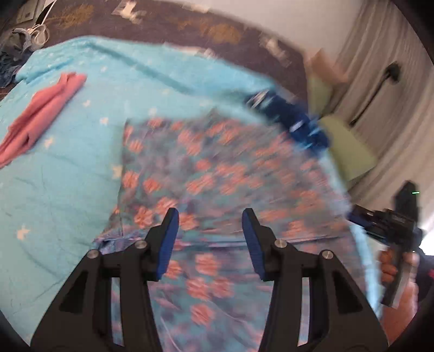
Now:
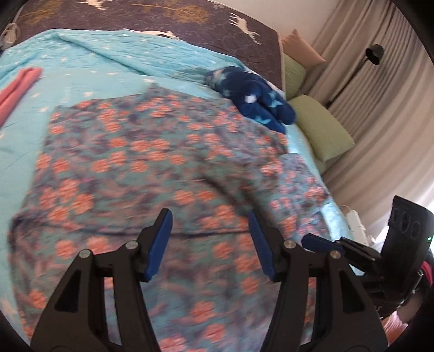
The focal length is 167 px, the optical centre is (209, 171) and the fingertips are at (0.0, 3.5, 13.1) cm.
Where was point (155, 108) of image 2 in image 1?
[222, 134]
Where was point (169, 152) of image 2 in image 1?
[247, 177]
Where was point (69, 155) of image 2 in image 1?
[158, 175]
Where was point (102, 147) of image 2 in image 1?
[189, 169]
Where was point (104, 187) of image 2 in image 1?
[203, 207]
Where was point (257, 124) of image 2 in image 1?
[301, 151]
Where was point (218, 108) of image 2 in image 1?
[270, 135]
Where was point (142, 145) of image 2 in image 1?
[223, 169]
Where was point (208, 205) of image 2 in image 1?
[283, 223]
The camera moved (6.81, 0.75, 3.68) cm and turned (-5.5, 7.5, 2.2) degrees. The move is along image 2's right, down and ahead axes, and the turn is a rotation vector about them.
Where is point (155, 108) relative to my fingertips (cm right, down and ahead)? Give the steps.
Same point in image 1: (222, 134)
Lens distortion: too large to triangulate
Estimated depth ≈ 24.1 cm
Right of the camera ≈ -8.5 cm
Down from the camera ≈ -9.9 cm
Offset = (right, down, depth) − fingertips = (-8.5, -9.9, 24.1) − (0.0, 3.5, 13.1) = (-8.5, -13.4, 11.0) cm
Between the fingers? no
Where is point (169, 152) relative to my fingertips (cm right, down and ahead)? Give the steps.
Same point in image 1: (247, 177)
Lens distortion: small
Corrected for the turn = (247, 177) rotated by (5.5, -7.5, -2.2) degrees = (224, 160)
Shift in x = 224 − 169 = 55 px
Pixels from centre = 224 − 209 = 15 px
Depth = (focal length × move right − pixels from centre × move ahead) ÷ shift = (167 × 6.81 − 15 × 3.68) ÷ 55 = (1137.27 − 55.2) ÷ 55 = 1082.07 ÷ 55 = 19.7 cm
Right of the camera = (x − centre x) × depth ÷ focal length = (169 − 209) × 19.7 ÷ 167 = -4.7 cm
Down from the camera = (y − centre y) × depth ÷ focal length = (152 − 171) × 19.7 ÷ 167 = -2.2 cm
Offset = (right, down, depth) − fingertips = (-4.7, -2.2, 19.7) − (0.0, 3.5, 13.1) = (-4.7, -5.7, 6.6) cm
Between the fingers? no
